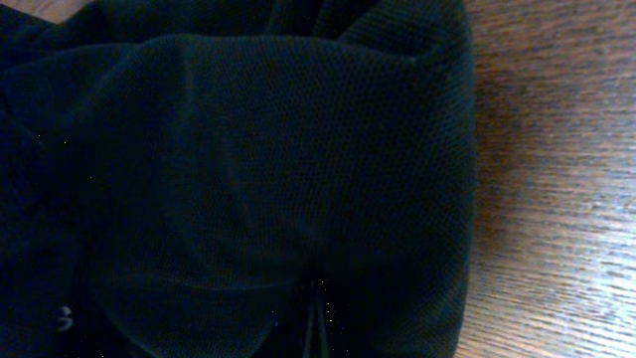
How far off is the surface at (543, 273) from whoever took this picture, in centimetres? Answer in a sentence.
The surface at (543, 273) lies at roughly 7.0cm from the camera.
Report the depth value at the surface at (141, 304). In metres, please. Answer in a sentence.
Seen from the camera, the surface at (141, 304) lies at a depth of 0.118m.
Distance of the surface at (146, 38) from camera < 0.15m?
Yes
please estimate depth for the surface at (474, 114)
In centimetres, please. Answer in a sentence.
The camera sees the surface at (474, 114) at a depth of 6.5cm.
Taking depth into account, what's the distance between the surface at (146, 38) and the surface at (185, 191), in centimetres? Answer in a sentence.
The direct distance between the surface at (146, 38) and the surface at (185, 191) works out to 5.6cm.
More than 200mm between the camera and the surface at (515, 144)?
No
